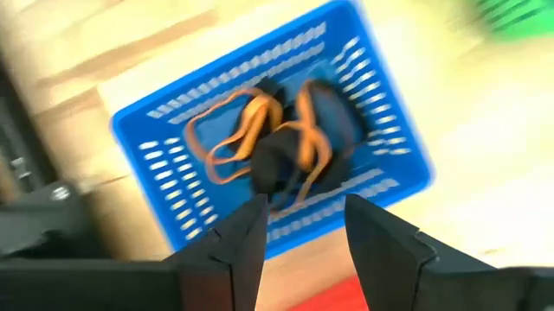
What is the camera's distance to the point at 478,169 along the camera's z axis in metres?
0.206

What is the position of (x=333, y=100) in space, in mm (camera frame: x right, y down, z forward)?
(36, -38, 186)

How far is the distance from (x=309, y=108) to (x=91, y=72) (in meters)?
0.170

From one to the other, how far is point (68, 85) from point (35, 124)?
1.65 inches

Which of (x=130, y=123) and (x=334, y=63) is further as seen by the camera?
(x=334, y=63)

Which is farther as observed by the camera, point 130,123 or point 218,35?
point 218,35

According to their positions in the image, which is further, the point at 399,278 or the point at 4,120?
the point at 4,120

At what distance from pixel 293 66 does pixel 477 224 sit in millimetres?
181

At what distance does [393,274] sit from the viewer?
70 millimetres

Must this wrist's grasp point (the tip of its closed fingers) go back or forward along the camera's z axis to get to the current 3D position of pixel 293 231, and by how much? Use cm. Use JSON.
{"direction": "forward", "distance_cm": 5.8}

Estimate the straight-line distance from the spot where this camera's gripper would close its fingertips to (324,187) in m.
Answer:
0.073

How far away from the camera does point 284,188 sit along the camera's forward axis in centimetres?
18.2

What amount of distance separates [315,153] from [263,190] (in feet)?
0.136

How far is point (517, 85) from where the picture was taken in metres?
0.200

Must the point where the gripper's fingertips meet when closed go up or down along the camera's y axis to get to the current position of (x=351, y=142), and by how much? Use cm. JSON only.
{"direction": "up", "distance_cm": 3.0}

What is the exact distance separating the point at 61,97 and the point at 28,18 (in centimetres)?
6.3

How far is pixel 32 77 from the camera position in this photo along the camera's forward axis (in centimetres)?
21.6

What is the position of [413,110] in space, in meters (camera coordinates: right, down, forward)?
(0.098, -0.035, 0.205)

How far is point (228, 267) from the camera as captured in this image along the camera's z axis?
0.056 m

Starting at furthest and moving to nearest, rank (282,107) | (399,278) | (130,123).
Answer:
(282,107) → (130,123) → (399,278)

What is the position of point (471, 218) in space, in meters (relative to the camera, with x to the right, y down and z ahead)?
(0.145, 0.046, 0.209)

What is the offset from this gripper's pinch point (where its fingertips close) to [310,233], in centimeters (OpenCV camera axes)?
(0.7, 2.4, 4.9)

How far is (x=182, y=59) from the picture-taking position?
0.209m

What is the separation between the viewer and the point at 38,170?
206 mm

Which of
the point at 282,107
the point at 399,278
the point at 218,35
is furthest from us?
the point at 218,35

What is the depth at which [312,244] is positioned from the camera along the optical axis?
0.712ft

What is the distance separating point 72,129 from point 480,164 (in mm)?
314
